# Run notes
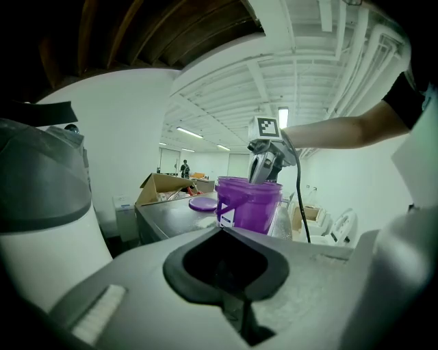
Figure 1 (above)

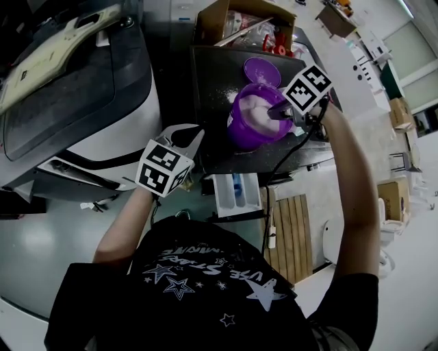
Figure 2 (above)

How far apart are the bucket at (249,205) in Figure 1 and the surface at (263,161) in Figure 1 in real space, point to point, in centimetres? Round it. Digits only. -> 12
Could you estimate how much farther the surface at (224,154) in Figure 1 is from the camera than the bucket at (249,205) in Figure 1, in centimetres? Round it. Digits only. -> 479
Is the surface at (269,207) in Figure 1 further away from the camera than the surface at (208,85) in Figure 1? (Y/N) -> N
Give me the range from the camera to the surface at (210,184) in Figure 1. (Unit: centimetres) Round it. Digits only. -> 356
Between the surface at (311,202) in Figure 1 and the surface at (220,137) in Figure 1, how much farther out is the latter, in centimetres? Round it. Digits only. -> 161
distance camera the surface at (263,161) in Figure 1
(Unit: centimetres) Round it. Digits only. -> 24
